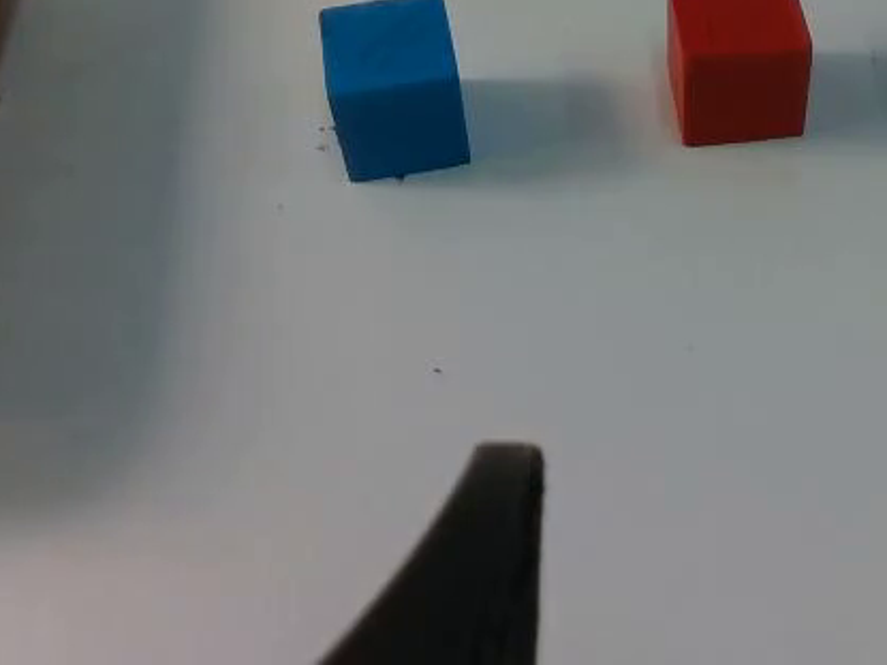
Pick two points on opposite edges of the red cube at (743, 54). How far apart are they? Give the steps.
Real size: about 5.7 cm
Opposite edges: (667, 61), (810, 49)
Size in pixels = sqrt((810 - 667)^2 + (61 - 49)^2) = 144 px
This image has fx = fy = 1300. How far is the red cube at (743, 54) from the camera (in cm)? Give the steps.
Depth = focal length * real size / size in pixels = 1300 * 5.7 / 144 = 51.5 cm
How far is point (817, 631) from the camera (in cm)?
39.7
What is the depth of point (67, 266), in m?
0.503
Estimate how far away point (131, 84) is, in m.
0.567
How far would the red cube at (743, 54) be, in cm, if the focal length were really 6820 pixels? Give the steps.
Depth = focal length * real size / size in pixels = 6820 * 5.7 / 144 = 270.0 cm
